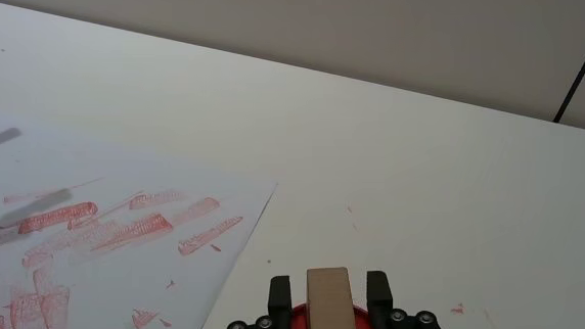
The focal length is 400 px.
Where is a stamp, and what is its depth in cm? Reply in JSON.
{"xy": [331, 328], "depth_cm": 14.2}
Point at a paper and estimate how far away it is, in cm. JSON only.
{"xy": [95, 278], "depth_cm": 22.2}
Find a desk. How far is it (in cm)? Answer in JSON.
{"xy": [452, 196], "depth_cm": 29.1}
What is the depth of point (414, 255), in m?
0.253
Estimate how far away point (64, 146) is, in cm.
28.8
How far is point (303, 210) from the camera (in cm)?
27.0
